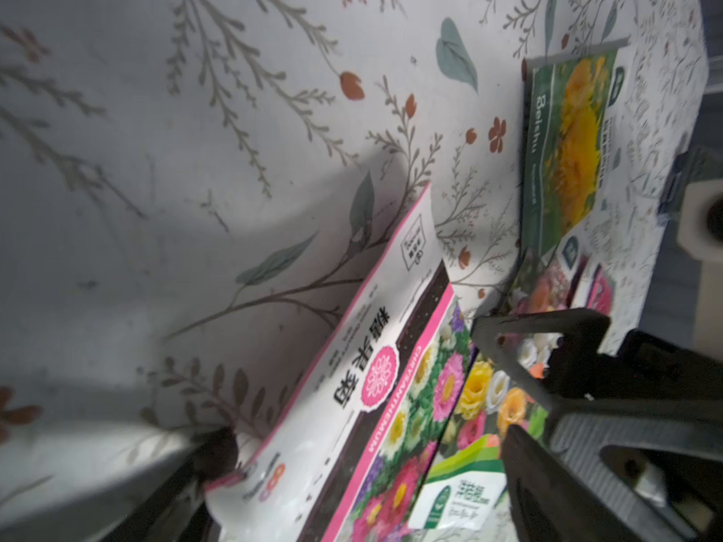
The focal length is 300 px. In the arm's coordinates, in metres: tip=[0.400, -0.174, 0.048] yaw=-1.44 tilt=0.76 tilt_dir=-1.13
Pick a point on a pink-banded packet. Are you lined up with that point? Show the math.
Pink-banded packet: pixel (381, 376)
Where the gripper would land if lowered straight down: (342, 423)
Gap right in the image ≈ 0.020 m
Gap up in the image ≈ 0.007 m
Image right, in the arm's axes = (cos(yaw), sin(yaw)) = (cos(-1.44), sin(-1.44)) = (0.130, -0.991)
Image up, in the arm's axes = (-sin(yaw), cos(yaw)) = (0.991, 0.130)
Move = gap right × image right + gap up × image up = 0.020 × (0.130, -0.991) + 0.007 × (0.991, 0.130) = (0.010, -0.019) m
Target = tip + move = (0.400, -0.174) + (0.010, -0.019) = (0.410, -0.193) m
Distance to move = √(0.010² + (-0.019)²) = 0.021 m
Lined up (within 0.02 m)? 0.021 ≥ 0.02, so no
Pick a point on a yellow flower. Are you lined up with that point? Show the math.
Yellow flower: pixel (572, 141)
Where the gripper would land if lowered straight down: (342, 423)
Gap right in the image ≈ 0.205 m
Gap up in the image ≈ 0.100 m
Image right, in the arm's axes = (cos(yaw), sin(yaw)) = (cos(-1.44), sin(-1.44)) = (0.130, -0.991)
Image up, in the arm's axes = (-sin(yaw), cos(yaw)) = (0.991, 0.130)
Move = gap right × image right + gap up × image up = 0.205 × (0.130, -0.991) + 0.100 × (0.991, 0.130) = (0.126, -0.190) m
Target = tip + move = (0.400, -0.174) + (0.126, -0.190) = (0.526, -0.364) m
Distance to move = √(0.126² + (-0.190)²) = 0.228 m
Lined up (within 0.02 m)? 0.228 ≥ 0.02, so no
